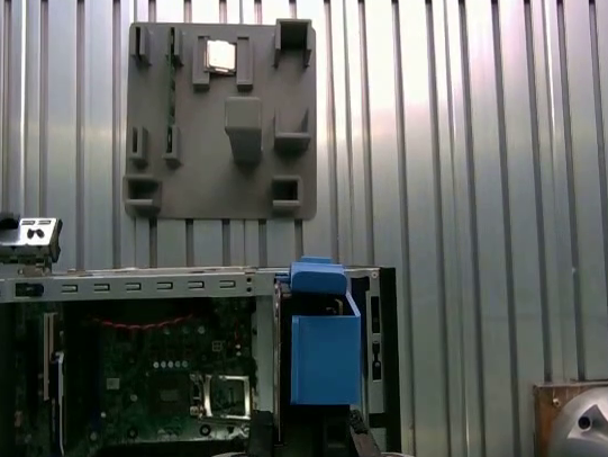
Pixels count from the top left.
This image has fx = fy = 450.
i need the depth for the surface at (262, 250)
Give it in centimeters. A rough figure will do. 48 cm
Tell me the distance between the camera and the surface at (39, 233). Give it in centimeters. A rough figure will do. 34 cm
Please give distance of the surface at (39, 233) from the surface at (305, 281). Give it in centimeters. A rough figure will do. 29 cm
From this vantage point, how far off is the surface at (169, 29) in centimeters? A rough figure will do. 47 cm
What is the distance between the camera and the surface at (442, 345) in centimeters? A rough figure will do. 50 cm
